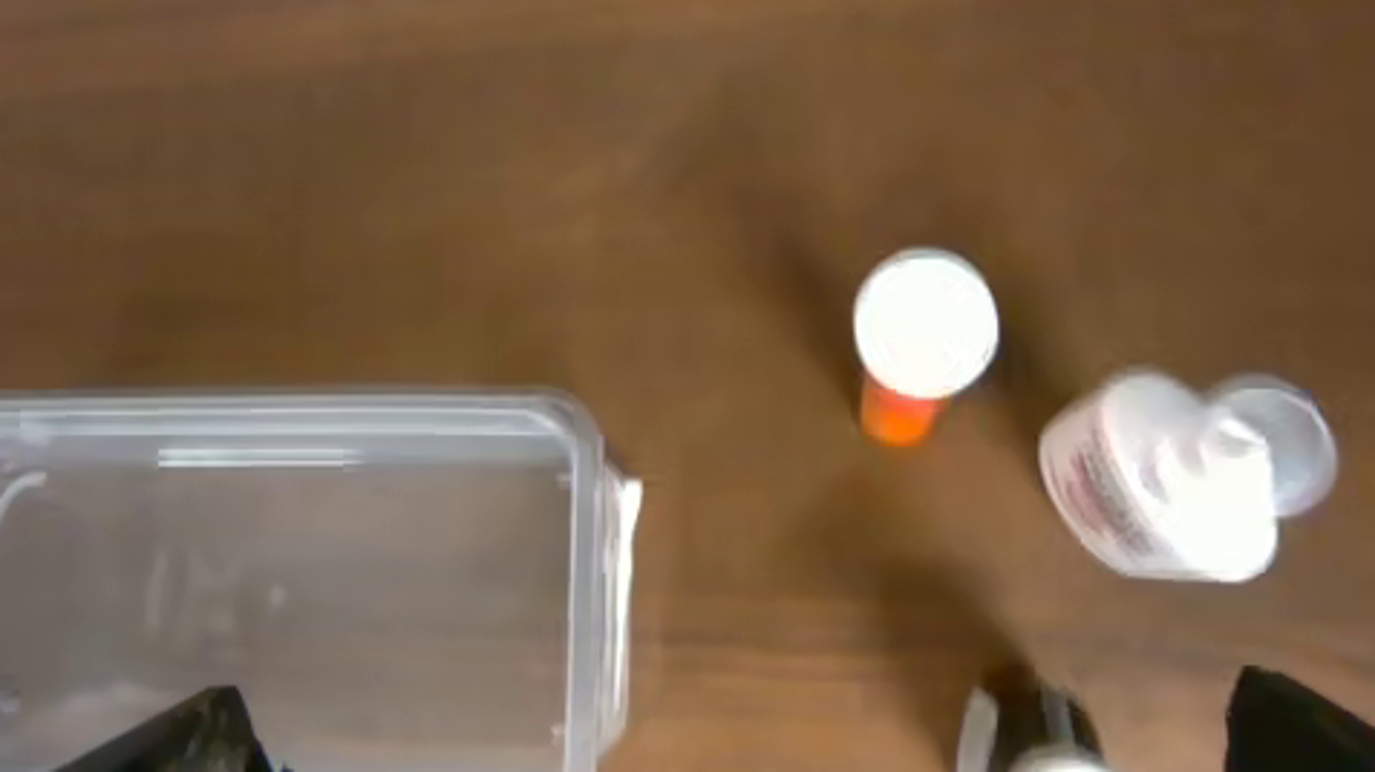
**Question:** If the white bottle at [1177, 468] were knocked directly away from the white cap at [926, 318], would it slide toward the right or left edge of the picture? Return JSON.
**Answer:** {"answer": "right"}

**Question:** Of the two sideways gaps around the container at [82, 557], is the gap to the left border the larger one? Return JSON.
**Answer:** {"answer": "no"}

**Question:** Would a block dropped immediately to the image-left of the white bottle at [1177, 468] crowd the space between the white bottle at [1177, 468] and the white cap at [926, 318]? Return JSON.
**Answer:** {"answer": "yes"}

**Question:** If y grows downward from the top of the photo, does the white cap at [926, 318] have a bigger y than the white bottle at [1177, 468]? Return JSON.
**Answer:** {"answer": "no"}

